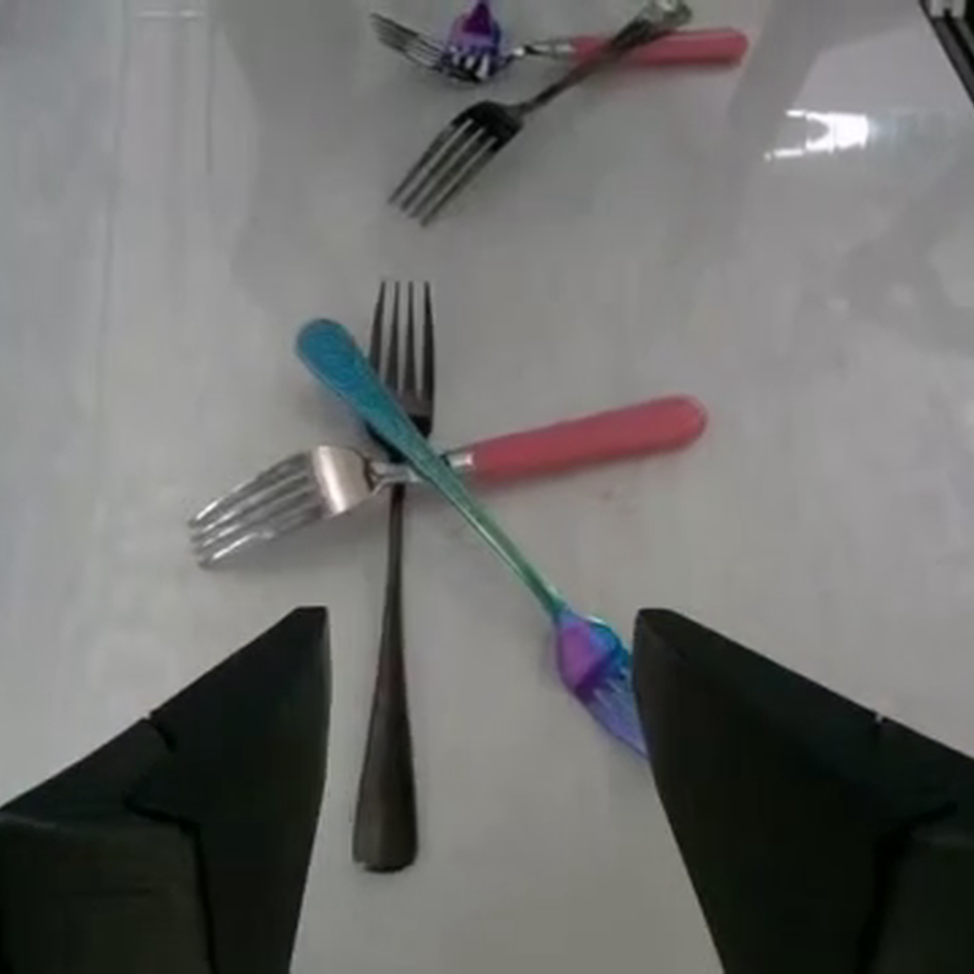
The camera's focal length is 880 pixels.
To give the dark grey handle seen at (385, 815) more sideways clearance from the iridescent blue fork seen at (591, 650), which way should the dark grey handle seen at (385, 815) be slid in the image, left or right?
left
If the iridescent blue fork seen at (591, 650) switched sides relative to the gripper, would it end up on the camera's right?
no
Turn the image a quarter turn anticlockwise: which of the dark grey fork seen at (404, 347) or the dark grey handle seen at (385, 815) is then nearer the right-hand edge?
the dark grey handle
